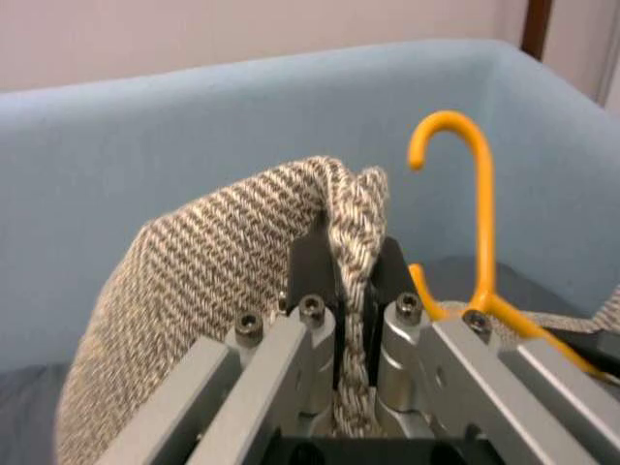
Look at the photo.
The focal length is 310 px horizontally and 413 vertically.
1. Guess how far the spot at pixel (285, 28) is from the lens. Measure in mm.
Looks like 675 mm.
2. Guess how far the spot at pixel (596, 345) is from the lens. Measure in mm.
Looks like 199 mm.
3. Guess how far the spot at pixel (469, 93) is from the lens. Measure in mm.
Looks like 689 mm.
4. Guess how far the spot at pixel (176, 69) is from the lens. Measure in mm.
Looks like 641 mm.
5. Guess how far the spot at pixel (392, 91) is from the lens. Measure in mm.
Looks like 644 mm.
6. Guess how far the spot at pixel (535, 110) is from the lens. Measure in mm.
Looks like 603 mm.
